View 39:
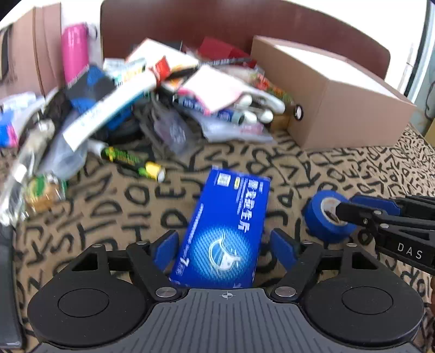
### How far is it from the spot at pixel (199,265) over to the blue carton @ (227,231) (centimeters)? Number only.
3.3

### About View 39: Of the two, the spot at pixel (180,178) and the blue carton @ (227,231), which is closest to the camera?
blue carton @ (227,231)

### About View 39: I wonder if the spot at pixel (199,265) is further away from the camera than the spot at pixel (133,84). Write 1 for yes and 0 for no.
0

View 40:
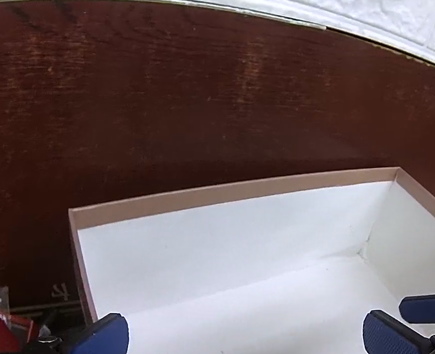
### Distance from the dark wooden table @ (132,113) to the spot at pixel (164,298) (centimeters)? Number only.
15.4

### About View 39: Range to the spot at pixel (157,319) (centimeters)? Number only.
4.7

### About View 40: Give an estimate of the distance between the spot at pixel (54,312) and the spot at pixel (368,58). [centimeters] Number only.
31.9

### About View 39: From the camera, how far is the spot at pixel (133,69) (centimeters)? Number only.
23.9

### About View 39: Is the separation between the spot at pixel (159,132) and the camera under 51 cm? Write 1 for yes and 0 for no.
1

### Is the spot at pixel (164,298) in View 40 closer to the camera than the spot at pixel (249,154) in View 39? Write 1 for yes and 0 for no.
0

